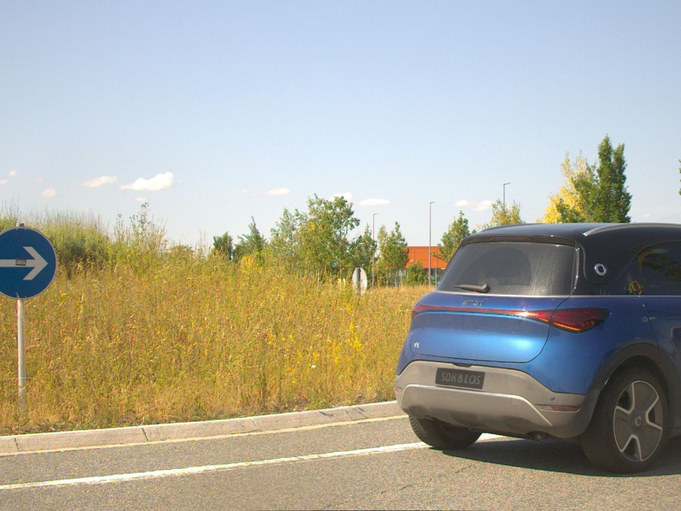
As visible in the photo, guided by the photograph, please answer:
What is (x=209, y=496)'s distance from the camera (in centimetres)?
865

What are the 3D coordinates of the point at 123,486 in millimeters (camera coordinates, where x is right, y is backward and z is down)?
(-1331, -8981, 1410)

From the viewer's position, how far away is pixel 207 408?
11.8m

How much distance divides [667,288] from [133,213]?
49.7ft

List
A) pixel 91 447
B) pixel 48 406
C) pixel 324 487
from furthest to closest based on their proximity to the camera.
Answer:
pixel 48 406, pixel 91 447, pixel 324 487

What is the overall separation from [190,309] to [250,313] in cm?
68

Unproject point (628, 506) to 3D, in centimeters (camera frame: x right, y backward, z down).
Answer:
(164, -828, 142)

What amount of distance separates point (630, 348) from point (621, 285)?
412mm

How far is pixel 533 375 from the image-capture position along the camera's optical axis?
8.85m

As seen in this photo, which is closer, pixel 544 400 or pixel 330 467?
pixel 544 400

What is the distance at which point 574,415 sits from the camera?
8.90 metres

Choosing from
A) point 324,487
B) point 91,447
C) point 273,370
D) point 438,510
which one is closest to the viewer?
point 438,510

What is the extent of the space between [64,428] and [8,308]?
393 cm

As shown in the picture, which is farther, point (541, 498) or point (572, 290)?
point (572, 290)

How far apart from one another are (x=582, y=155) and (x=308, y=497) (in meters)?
68.8

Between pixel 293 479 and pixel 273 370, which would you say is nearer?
pixel 293 479

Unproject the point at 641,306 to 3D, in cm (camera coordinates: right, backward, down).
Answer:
(193, -933, 33)

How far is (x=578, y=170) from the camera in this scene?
251ft

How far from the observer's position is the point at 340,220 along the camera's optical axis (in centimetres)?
7517

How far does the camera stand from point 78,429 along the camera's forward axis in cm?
1132

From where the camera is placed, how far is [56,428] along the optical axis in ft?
37.3

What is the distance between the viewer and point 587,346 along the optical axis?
889 centimetres

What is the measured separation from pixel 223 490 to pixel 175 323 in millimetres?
6904
